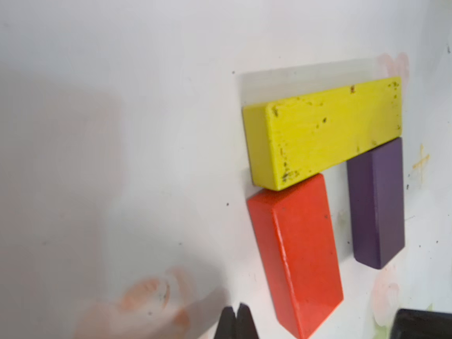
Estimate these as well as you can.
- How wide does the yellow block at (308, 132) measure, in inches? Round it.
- 1in, roughly.
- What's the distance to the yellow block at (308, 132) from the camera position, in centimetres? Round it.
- It's about 10cm away.
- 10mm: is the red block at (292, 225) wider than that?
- yes
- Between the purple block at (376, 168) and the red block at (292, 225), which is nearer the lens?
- Going with the red block.
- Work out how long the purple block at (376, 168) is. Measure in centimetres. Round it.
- It's about 6cm long.
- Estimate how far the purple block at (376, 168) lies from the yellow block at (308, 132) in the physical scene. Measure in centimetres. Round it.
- Roughly 5cm in a straight line.
